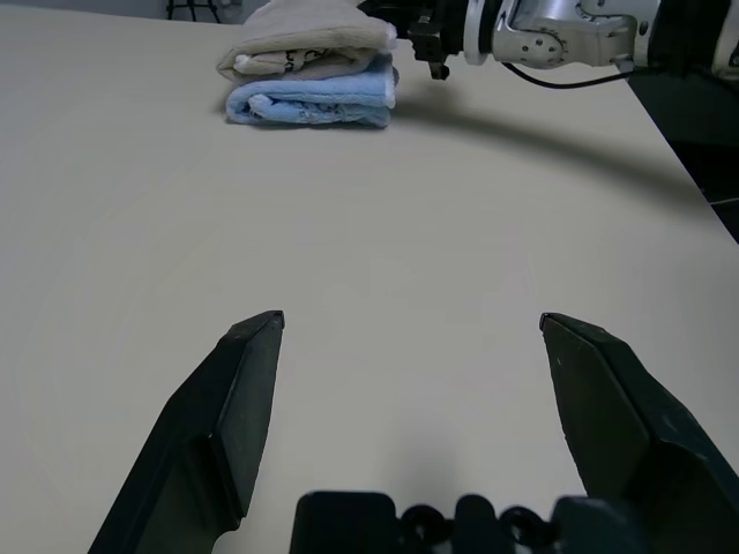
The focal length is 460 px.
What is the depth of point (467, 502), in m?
0.06
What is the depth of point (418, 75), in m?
0.56
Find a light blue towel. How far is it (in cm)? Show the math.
Position in the image: (363, 97)
Endpoints: (233, 90), (394, 90)
Span in the image = 394 - 233 = 161 px
Physical span ≈ 14.7 cm
Distance from the camera = focal length · physical span / span in the image = 460 · 14.7 / 161 = 42.0 cm
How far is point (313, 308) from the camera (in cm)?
24.1
